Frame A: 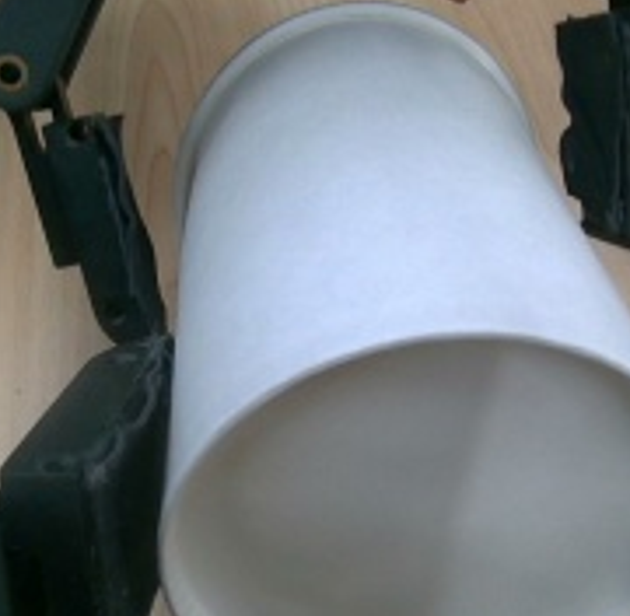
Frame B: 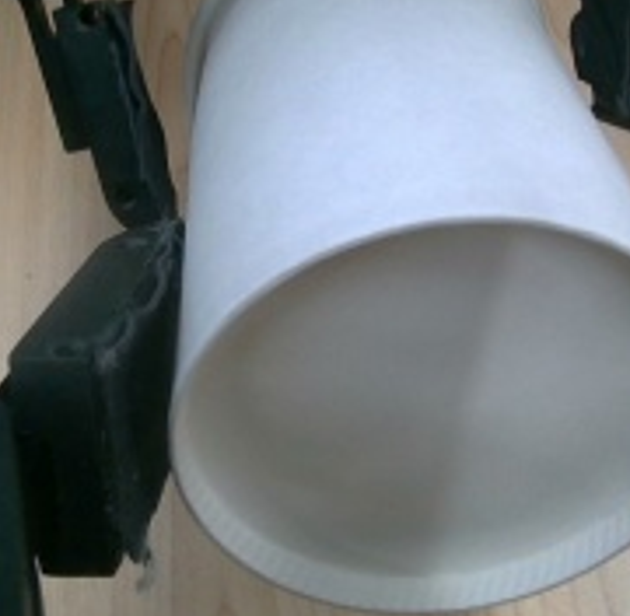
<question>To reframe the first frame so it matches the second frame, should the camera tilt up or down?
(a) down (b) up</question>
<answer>a</answer>
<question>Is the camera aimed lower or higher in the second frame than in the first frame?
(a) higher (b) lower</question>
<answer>b</answer>
